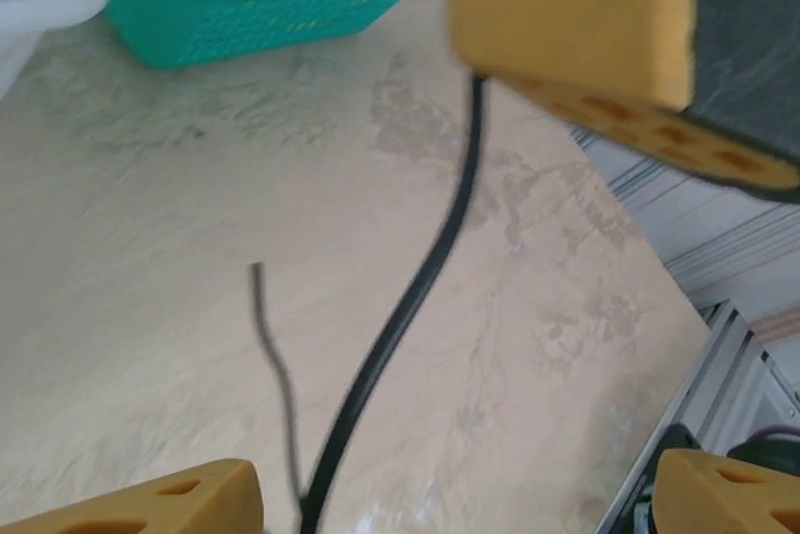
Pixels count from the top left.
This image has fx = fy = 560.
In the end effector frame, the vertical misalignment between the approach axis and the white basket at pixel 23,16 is 6.9 cm up.
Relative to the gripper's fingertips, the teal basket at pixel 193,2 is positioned 12.8 cm left, 7.5 cm up and 23.1 cm forward.
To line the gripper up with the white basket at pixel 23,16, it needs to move 16.2 cm left.
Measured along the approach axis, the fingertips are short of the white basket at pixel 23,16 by 15.7 cm.
